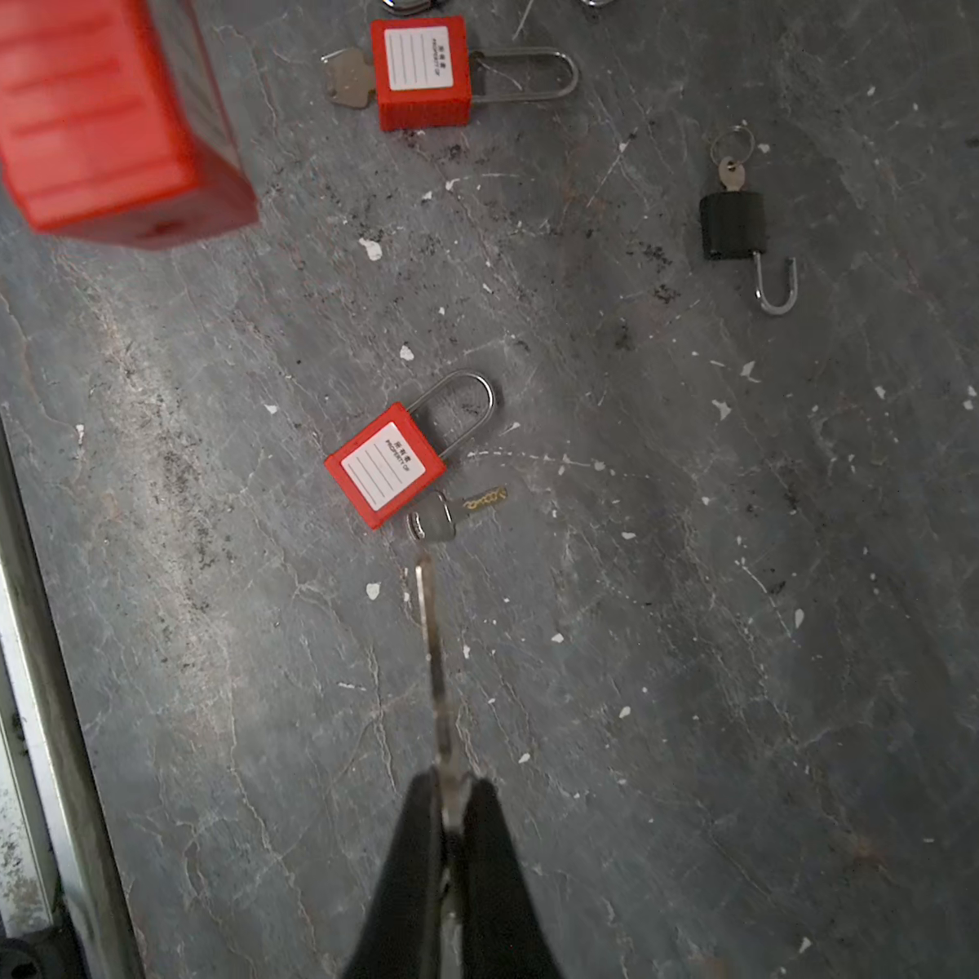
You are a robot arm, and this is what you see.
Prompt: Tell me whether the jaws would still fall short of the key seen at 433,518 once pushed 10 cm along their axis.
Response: yep

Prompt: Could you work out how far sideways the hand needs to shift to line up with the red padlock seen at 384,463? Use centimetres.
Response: About 2.8 cm left, I think.

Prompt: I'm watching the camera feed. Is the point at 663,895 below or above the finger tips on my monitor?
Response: The point at 663,895 appears below the finger tips in the picture.

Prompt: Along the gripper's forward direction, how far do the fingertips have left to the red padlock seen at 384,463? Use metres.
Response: 0.173 m more.

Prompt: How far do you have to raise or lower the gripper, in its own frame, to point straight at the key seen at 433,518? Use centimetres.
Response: You'd move 4.9 cm down.

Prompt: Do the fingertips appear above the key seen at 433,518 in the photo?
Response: Nope.

